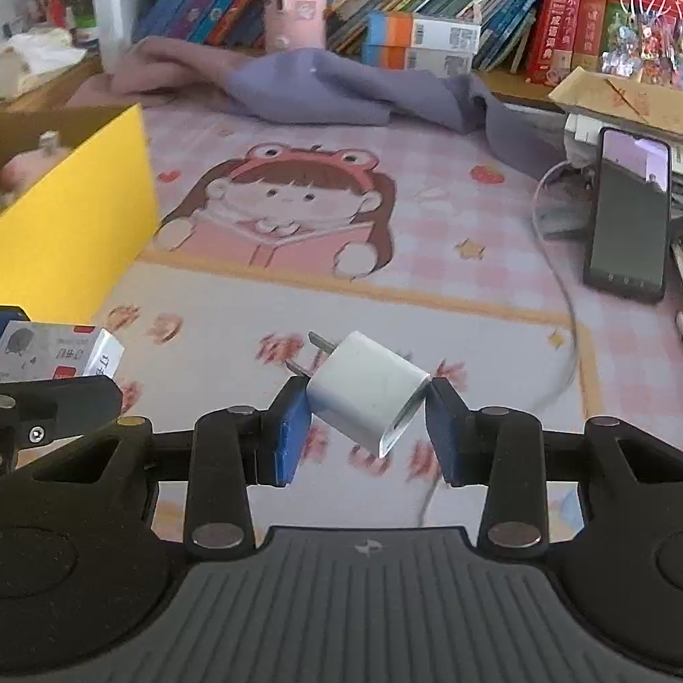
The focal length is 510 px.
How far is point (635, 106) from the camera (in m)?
0.45
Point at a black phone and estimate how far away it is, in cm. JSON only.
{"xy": [631, 205], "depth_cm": 39.4}
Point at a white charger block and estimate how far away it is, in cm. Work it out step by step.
Pixel: (365, 391)
Endpoints: (323, 363), (410, 420)
Apparent size = √((410 - 323)² + (420 - 363)²) = 104 px
Physical size ≈ 2.8 cm
Distance from the camera = focal length × physical size / apparent size = 510 × 2.8 / 104 = 13.7 cm
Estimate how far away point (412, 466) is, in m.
0.27
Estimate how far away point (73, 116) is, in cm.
35.0
